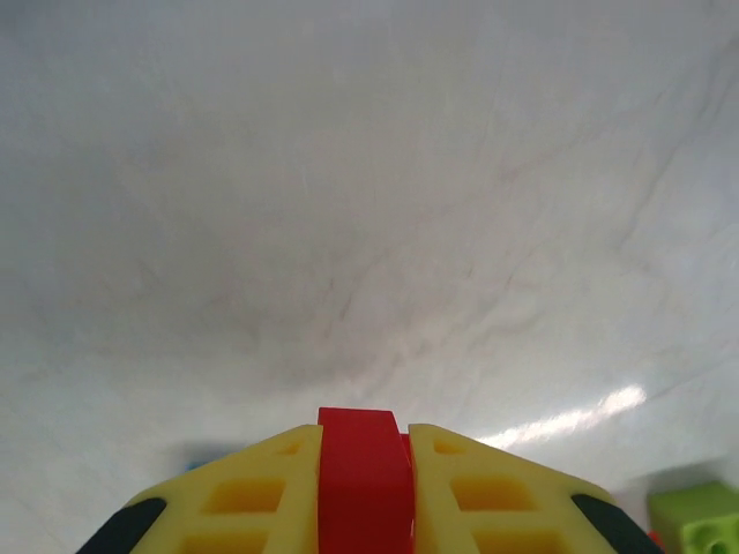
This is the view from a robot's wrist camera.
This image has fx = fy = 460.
what depth is the red brick at 365,485 at
(Unit: millimeters) Use a full sentence. If it isn't there, say 'not visible'.
=> From the lens, the red brick at 365,485 is about 79 millimetres away.
So how far away from us is the spot at pixel 147,468 in this picture? (Unit: millimeters) Use a full sentence.
=> In this image, the depth of the spot at pixel 147,468 is roughly 165 millimetres.
How far off is the spot at pixel 663,321 from whoever took this picture? (Unit: millimeters) Use a full sentence.
=> By my estimate, the spot at pixel 663,321 is 168 millimetres from the camera.
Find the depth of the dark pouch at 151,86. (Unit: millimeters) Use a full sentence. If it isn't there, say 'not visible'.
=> not visible
